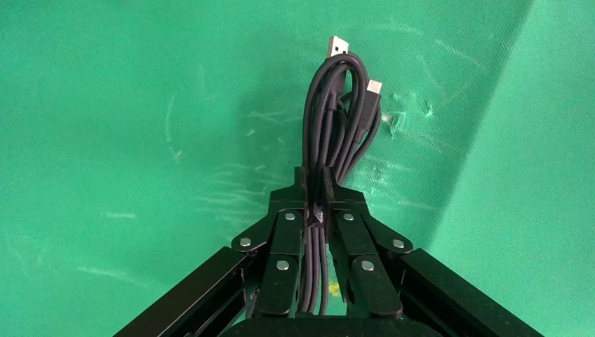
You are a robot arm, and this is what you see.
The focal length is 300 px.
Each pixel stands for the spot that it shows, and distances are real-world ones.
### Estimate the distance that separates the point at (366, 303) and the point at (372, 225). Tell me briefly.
Roughly 4.2 centimetres.

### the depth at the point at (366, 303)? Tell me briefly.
7.6 centimetres.

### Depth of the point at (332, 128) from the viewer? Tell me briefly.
About 14.7 centimetres from the camera.

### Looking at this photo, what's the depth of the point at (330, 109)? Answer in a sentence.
I'd estimate 14.2 centimetres.

